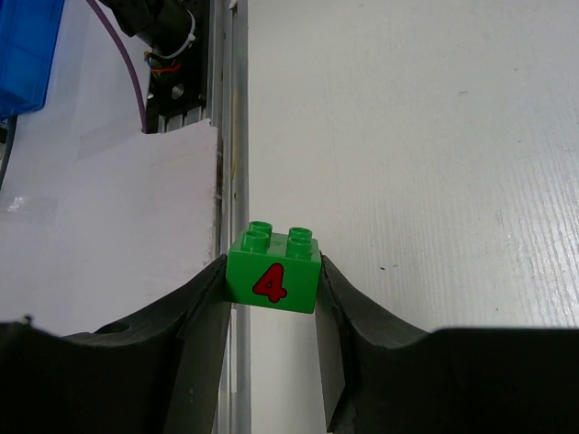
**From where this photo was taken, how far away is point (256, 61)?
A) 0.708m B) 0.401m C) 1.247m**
B) 0.401m

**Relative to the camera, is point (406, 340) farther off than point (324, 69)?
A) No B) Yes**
A) No

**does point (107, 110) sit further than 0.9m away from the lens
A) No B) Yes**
A) No

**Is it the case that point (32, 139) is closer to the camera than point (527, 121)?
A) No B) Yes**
A) No

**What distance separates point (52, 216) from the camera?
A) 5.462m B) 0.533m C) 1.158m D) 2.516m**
B) 0.533m

